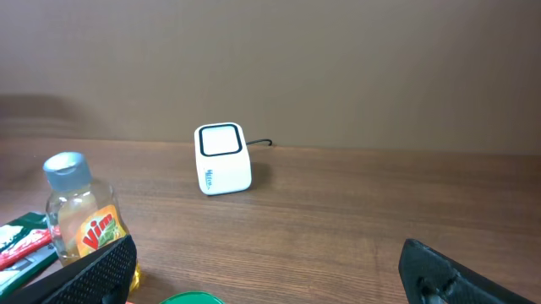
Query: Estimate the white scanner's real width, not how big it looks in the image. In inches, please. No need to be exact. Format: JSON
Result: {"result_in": 3}
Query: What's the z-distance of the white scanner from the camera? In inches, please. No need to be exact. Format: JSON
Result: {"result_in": 18}
